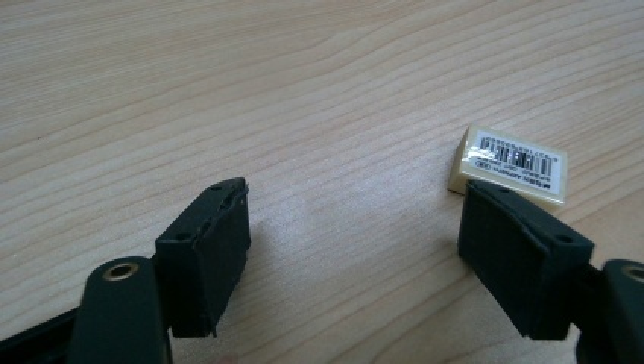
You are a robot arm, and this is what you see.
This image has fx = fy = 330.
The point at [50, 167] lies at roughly 121 mm from the camera.
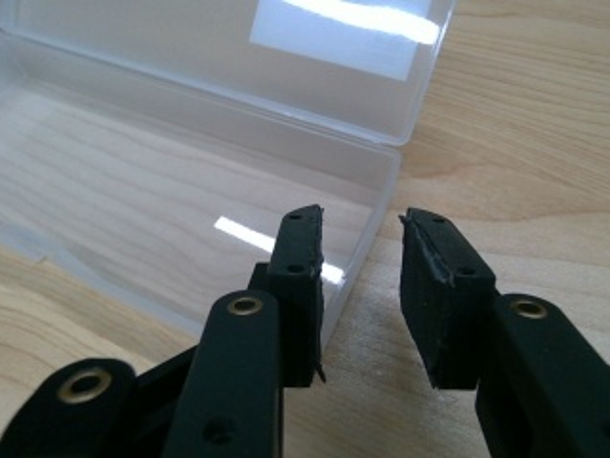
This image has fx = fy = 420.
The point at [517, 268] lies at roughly 121 mm from the camera.
